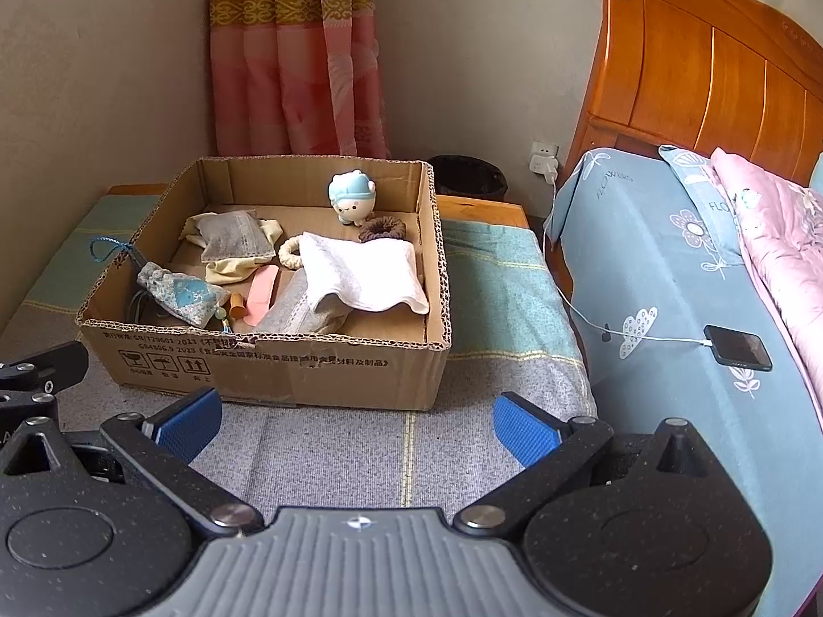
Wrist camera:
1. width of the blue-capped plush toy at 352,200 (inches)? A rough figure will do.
It's about 2 in across.
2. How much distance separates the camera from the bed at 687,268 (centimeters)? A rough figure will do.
Close to 62 cm.
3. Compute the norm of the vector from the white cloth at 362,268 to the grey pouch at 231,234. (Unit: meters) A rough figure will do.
Looks like 0.13 m.
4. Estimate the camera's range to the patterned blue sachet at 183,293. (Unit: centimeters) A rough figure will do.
It's 32 cm away.
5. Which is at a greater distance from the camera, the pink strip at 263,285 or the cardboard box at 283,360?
The pink strip lies farther out.
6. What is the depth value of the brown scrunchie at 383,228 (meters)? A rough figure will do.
About 0.42 m from the camera.
